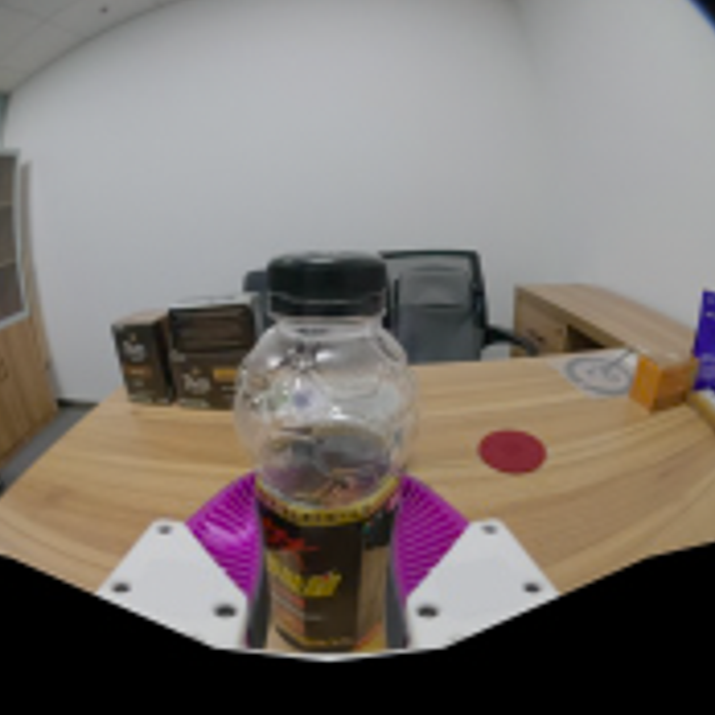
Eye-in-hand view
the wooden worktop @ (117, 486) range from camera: 0.34 metres
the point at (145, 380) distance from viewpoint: 0.53 metres
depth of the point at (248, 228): 1.58 metres
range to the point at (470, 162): 1.50 metres
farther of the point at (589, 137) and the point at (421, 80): The point at (421, 80)
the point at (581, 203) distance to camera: 1.38 metres
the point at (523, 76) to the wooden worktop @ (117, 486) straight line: 2.29 metres
